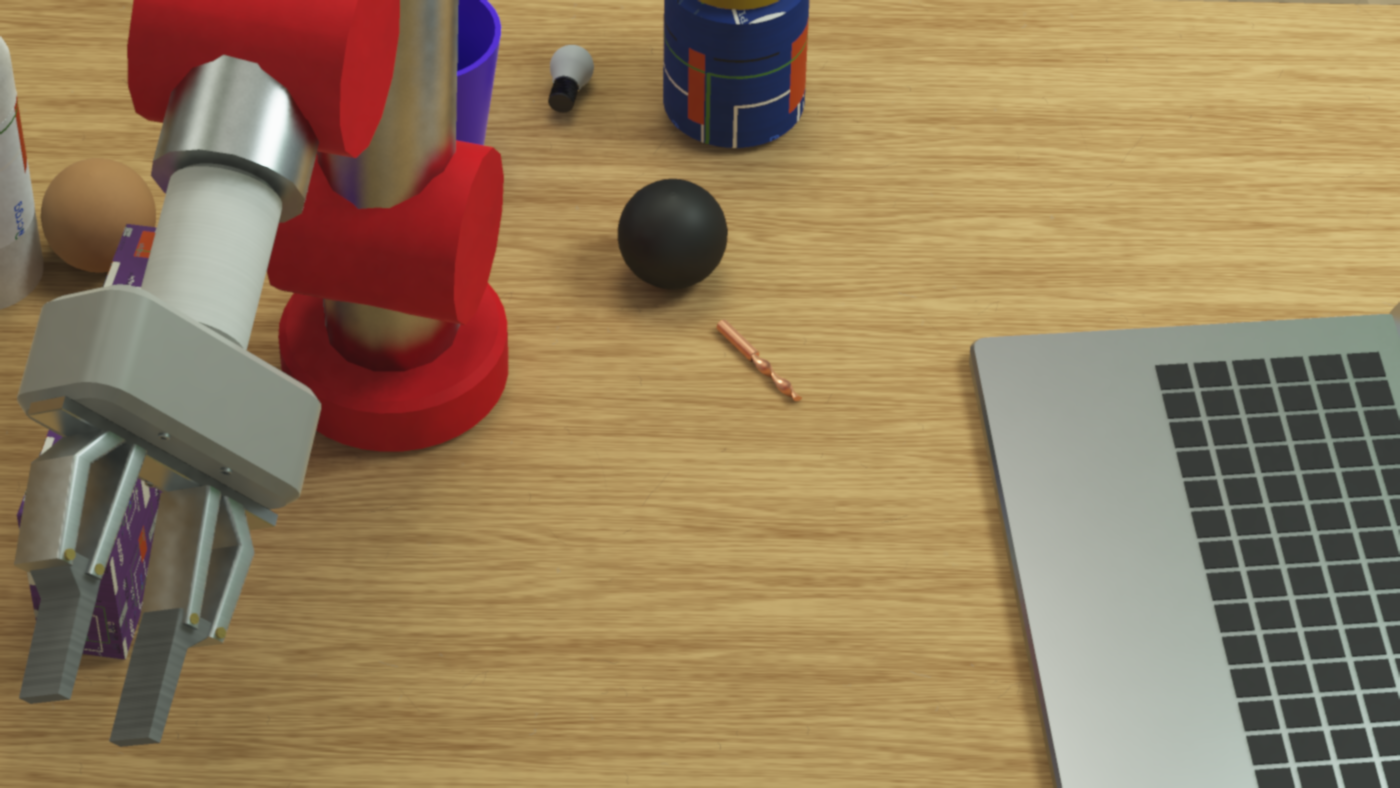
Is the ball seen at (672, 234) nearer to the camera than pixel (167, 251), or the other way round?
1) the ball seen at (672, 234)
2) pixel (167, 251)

2

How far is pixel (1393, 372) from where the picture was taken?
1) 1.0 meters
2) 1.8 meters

2

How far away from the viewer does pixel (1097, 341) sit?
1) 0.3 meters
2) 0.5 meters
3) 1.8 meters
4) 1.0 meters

3

